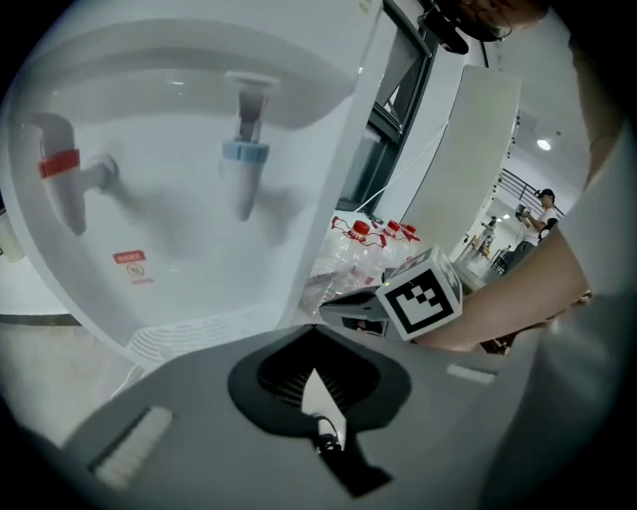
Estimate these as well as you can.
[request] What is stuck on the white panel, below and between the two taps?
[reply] A small red-and-white label
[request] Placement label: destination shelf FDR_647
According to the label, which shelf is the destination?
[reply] The destination is shelf FDR_647.
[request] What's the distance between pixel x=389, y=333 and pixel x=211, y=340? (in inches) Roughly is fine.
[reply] Looks like 9 in.
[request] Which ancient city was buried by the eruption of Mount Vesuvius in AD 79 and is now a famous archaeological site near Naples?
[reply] The city was Pompeii.
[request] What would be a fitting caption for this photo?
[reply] A wide-angle view of a gripper held close to a white water dispenser, with people in the room behind.
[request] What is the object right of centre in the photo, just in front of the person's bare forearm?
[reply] It is a white cube with a black-and-white square marker printed on it.
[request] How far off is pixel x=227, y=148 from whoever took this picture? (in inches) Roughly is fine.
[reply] Depth: 3 in.
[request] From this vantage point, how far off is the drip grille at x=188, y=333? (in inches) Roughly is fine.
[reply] Maybe 6 in.
